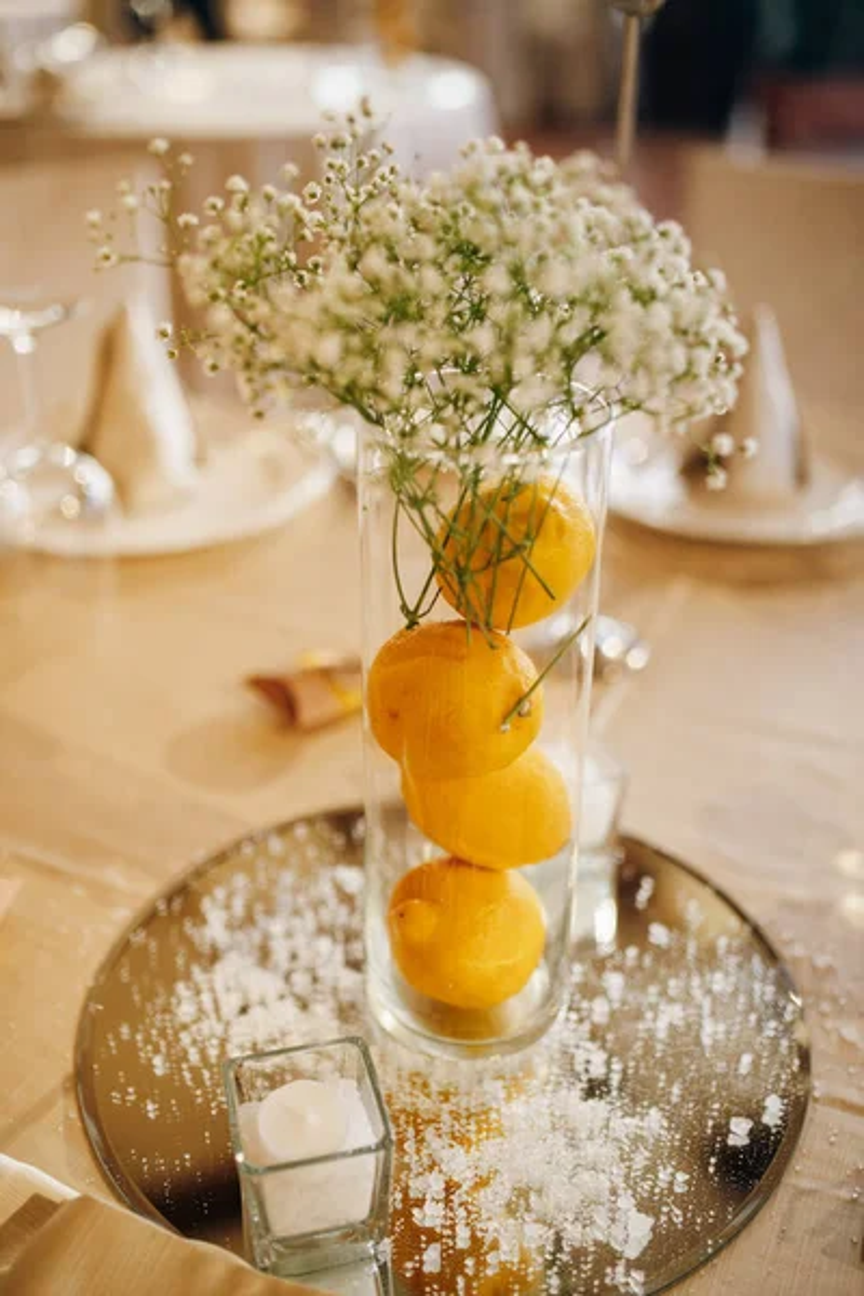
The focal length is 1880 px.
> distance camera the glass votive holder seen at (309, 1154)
68.3 centimeters
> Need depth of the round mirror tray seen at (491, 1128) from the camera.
75.3 centimeters
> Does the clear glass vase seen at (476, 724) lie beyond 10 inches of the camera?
yes
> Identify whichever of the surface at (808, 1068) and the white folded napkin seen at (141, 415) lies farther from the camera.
the white folded napkin seen at (141, 415)
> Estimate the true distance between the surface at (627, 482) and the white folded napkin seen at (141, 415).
32.9 centimeters
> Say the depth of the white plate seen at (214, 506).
123.7 centimeters
